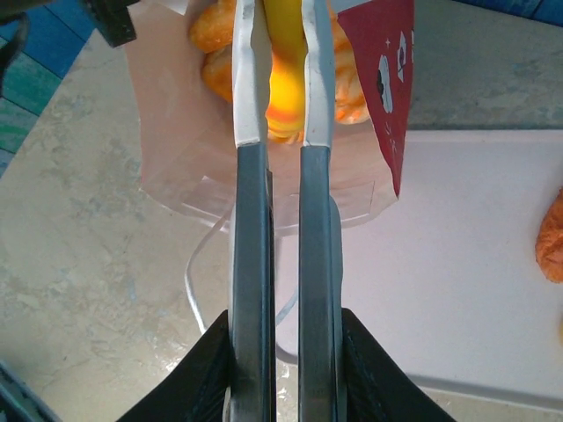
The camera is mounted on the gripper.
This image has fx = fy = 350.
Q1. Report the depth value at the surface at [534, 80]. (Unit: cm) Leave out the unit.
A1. 38.1

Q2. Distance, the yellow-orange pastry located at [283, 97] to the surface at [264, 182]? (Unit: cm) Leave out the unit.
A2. 7.2

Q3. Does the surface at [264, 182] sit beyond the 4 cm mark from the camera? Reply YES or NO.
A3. YES

